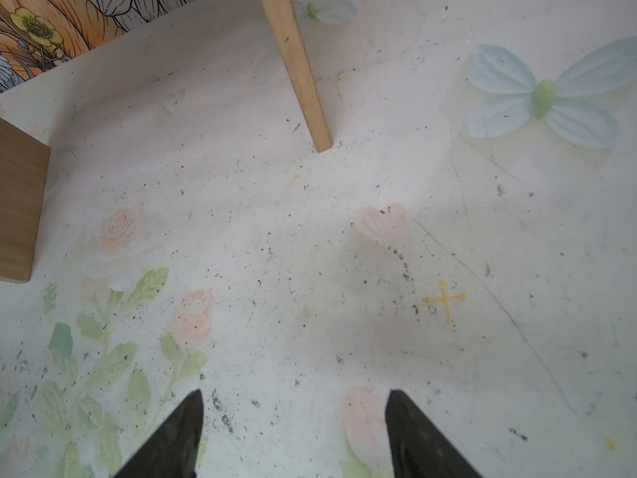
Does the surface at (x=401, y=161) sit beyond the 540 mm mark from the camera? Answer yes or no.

no

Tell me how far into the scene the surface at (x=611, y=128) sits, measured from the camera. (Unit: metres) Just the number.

0.195

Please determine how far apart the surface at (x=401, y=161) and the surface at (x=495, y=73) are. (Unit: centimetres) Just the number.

9.6

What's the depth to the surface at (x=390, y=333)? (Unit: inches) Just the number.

7.2

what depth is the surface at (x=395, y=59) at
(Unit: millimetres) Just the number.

254

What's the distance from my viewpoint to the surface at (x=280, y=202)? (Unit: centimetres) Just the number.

23.8

